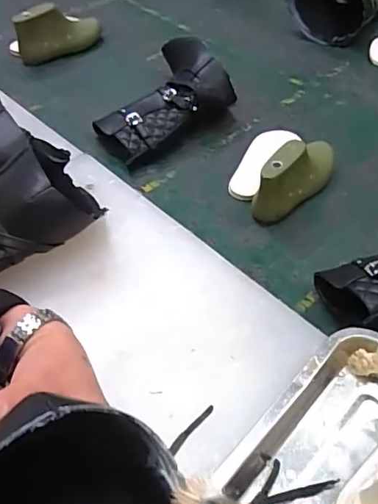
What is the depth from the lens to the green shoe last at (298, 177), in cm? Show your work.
Edges: (251, 211), (332, 149)
Real size across the line of sight ≈ 13.8 cm
Apparent size = √((332 - 251)² + (211 - 149)²) = 102 px
Focal length ≈ 480 px
Distance from the camera = focal length · real size / apparent size = 480 · 13.8 / 102 = 64.9 cm
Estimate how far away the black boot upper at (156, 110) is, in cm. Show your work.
Edges: (100, 140), (220, 61)
Real size across the line of sight ≈ 21.7 cm
Apparent size = √((220 - 100)² + (140 - 61)²) = 144 px
Distance from the camera = focal length · real size / apparent size = 480 · 21.7 / 144 = 72.3 cm
